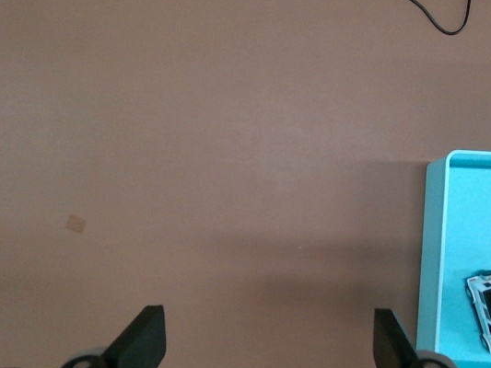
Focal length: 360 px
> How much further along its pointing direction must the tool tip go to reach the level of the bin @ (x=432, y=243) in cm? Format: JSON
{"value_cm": 31.5}
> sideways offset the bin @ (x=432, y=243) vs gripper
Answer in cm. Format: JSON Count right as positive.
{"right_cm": 19.9}
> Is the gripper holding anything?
No, the gripper is open and isn't holding anything.
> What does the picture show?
A robot gripper's two dark fingers are over a plain brown surface, with a light blue bin holding a partly visible silvery object at the right and a black cable at the top.
